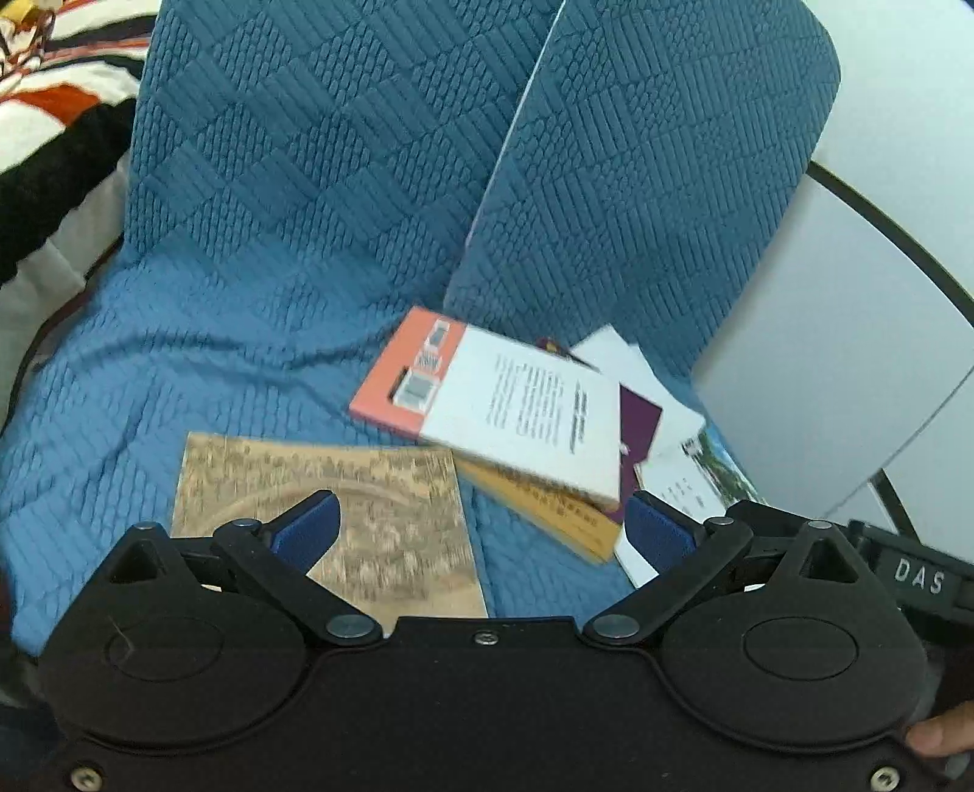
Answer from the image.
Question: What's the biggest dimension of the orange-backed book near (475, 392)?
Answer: 21.6 centimetres

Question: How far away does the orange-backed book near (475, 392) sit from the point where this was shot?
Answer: 37.8 centimetres

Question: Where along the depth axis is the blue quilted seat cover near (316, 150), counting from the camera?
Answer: 35.5 centimetres

